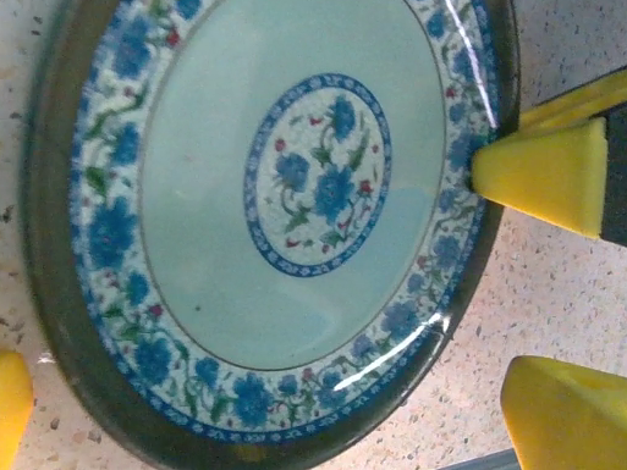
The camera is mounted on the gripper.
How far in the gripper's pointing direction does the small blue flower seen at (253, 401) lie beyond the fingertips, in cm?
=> Approximately 2cm
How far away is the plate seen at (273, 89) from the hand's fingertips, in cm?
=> Approximately 7cm
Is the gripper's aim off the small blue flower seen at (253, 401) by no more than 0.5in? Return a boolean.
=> False
